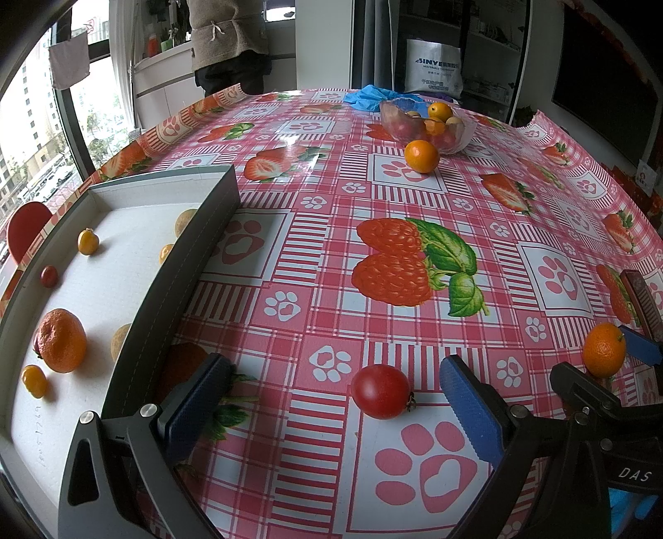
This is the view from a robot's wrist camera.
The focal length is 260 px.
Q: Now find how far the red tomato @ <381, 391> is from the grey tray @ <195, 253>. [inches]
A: 5.0in
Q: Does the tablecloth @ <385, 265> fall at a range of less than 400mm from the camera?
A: Yes
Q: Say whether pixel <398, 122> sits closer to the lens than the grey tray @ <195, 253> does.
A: No
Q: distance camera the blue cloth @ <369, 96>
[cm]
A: 37.8cm
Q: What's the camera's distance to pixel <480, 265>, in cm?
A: 15.7cm
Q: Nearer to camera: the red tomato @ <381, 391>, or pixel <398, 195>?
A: The red tomato @ <381, 391>
